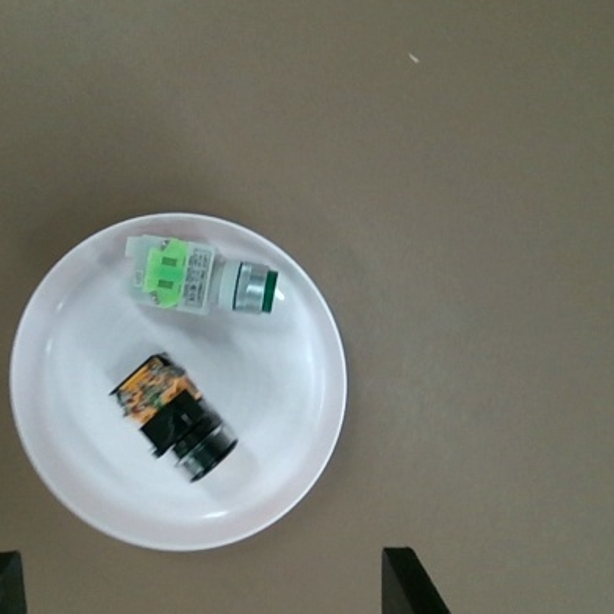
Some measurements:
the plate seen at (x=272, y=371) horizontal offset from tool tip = Right: 0.029 m
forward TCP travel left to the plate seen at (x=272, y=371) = 0.180 m
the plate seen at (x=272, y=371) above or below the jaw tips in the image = Above
